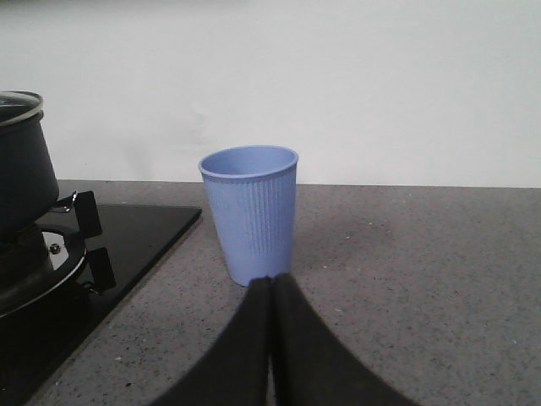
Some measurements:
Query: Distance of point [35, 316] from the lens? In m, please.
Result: Point [35, 316] sits about 0.334 meters away.
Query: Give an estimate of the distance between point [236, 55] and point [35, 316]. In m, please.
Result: Around 0.372 meters.
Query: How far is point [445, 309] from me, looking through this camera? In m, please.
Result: That's 0.314 meters.
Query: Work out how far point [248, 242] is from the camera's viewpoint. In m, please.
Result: Point [248, 242] sits about 0.332 meters away.
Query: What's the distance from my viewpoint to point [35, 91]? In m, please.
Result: Around 0.622 meters.
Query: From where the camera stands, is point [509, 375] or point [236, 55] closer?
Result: Point [509, 375] is closer.
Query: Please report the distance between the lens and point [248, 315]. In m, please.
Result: 0.089 meters or so.
